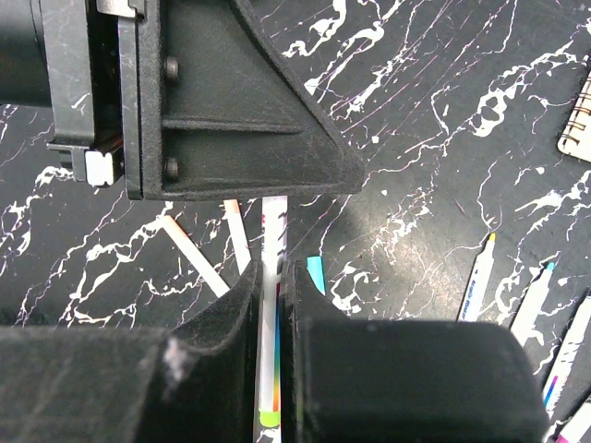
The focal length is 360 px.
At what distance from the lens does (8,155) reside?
402mm

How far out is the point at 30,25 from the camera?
9.6 centimetres

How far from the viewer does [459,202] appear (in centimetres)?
30.3

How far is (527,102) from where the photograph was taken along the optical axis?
301 millimetres

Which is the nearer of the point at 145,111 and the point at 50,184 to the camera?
the point at 145,111

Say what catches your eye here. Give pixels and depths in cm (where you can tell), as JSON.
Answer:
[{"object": "spiral notebook", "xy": [576, 128], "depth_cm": 28.2}, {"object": "teal cap", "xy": [316, 275]}]

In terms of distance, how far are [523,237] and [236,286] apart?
272mm

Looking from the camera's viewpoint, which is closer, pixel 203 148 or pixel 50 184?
pixel 203 148

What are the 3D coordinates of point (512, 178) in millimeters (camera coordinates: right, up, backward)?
(178, 38, -297)

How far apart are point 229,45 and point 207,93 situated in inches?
0.65

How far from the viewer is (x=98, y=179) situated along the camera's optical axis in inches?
4.00

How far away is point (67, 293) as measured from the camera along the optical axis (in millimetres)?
369

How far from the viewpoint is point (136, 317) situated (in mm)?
351

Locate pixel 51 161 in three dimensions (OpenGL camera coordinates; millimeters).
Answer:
(-265, 68, -390)

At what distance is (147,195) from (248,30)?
5.9 cm

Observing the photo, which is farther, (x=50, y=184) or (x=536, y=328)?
(x=50, y=184)

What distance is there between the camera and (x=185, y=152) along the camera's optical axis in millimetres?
122
